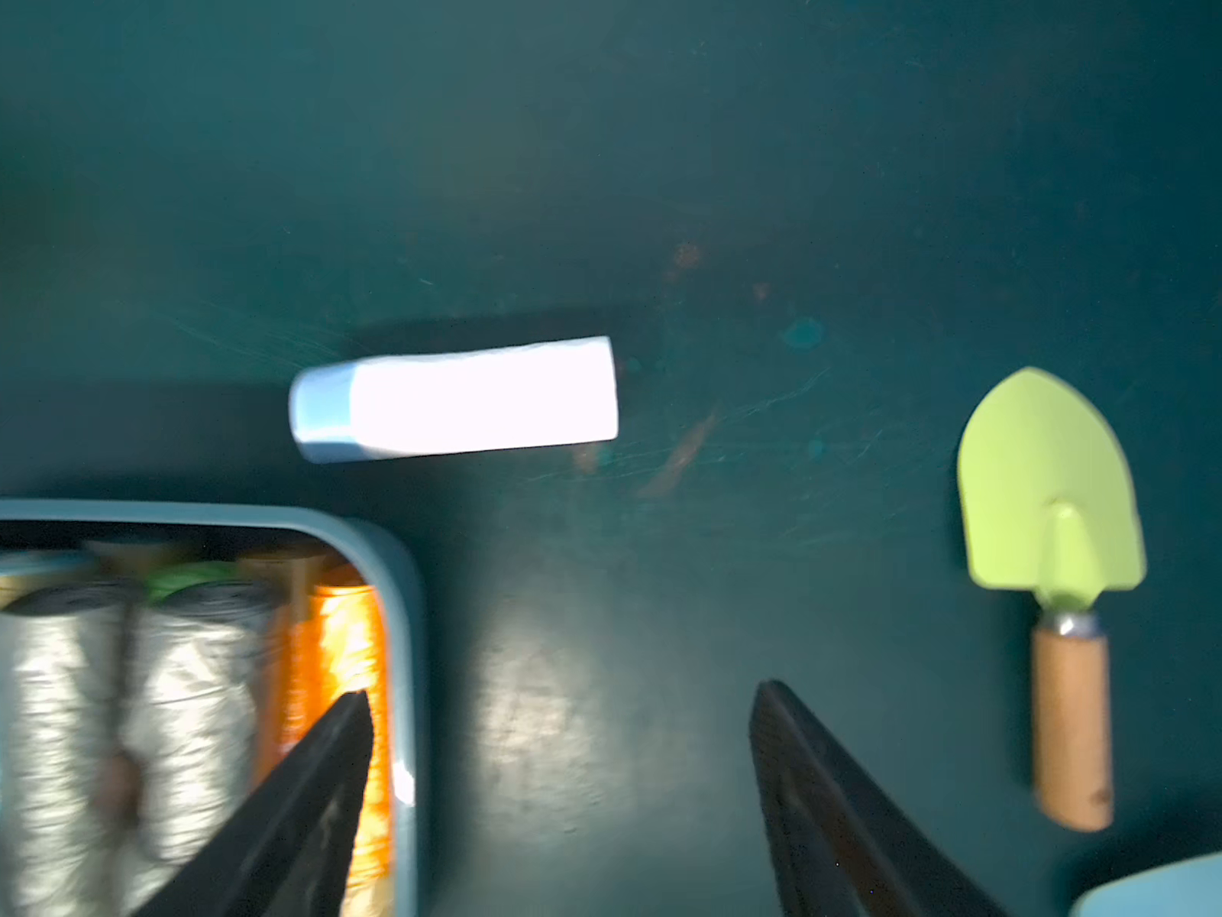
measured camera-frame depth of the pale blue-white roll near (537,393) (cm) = 23.1
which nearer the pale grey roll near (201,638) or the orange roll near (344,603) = pale grey roll
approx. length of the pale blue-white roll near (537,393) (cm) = 14.9
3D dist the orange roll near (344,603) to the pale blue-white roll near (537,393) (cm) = 12.0
